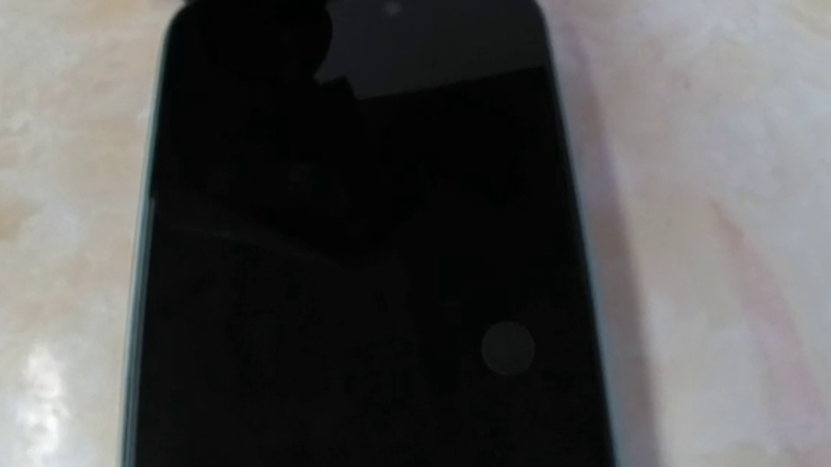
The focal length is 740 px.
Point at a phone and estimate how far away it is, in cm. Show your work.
Location: (366, 354)
Edges: (137, 256), (584, 254)
Apparent size = √((584 − 137)² + (256 − 254)²) = 447 px
True size ≈ 7.0 cm
Distance = focal length × true size ÷ apparent size = 740 × 7.0 ÷ 447 = 11.6 cm
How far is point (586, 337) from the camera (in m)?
0.105
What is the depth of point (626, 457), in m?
0.118
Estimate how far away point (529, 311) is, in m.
0.107
